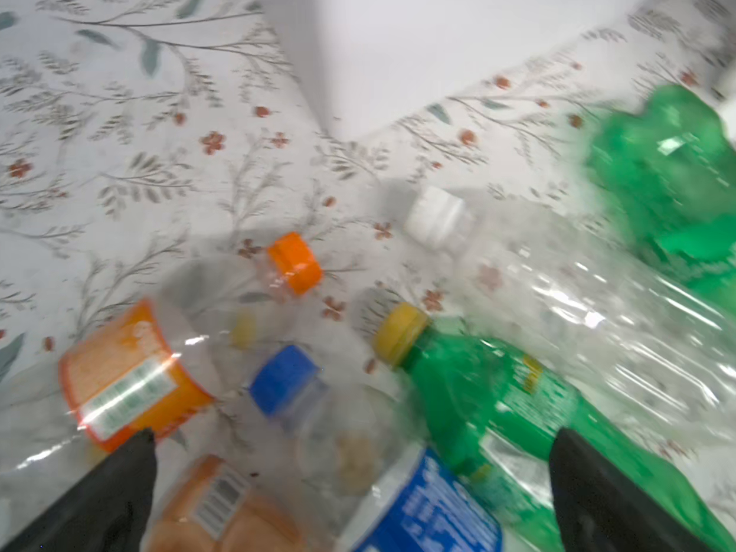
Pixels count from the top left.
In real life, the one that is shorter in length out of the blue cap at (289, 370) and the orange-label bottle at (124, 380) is the blue cap.
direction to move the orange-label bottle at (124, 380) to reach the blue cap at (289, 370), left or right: right
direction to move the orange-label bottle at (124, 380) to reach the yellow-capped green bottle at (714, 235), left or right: right
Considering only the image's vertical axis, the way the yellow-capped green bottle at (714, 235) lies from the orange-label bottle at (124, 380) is up.
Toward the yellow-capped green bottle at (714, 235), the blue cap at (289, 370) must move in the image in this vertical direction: up.
